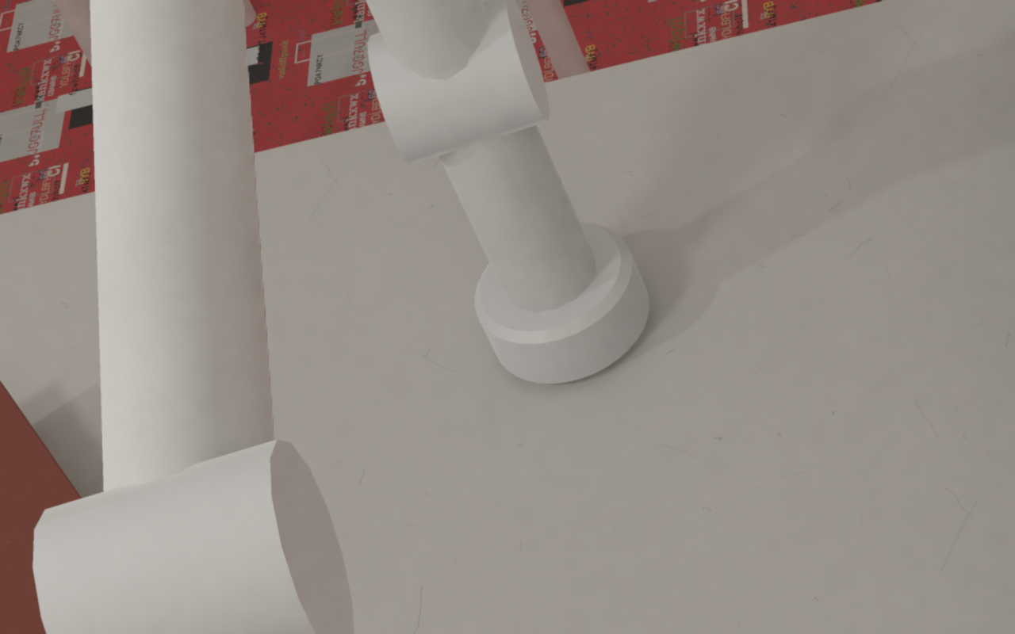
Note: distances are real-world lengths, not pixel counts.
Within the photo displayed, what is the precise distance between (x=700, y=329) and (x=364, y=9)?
177.1 cm

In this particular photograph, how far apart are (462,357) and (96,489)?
0.603 ft

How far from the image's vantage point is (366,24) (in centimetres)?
311.1

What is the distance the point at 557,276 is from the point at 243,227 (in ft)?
1.835

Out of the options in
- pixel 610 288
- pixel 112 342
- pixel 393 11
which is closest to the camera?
pixel 112 342

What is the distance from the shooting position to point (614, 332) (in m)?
1.392

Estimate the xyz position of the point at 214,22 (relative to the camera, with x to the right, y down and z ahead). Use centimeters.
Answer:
(-8.2, -8.2, 86.8)

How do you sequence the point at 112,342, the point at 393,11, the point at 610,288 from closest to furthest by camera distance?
the point at 112,342, the point at 393,11, the point at 610,288

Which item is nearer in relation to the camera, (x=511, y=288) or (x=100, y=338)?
(x=100, y=338)

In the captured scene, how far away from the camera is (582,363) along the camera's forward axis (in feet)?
4.572

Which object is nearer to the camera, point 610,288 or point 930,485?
point 930,485

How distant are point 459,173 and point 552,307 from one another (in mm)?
87

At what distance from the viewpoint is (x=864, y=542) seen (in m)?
1.287

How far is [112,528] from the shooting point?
75.2 centimetres

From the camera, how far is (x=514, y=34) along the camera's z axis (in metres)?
1.296

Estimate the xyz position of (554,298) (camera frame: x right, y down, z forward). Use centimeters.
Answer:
(2.1, -0.8, 138.6)

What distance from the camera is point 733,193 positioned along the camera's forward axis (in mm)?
1456

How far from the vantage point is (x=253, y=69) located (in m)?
3.122

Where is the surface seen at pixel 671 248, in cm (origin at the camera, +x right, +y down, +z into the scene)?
(7.6, -3.2, 144.4)

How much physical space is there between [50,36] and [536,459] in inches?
78.33

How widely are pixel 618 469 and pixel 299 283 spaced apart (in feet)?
0.752

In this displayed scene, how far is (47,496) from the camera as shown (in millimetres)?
1408
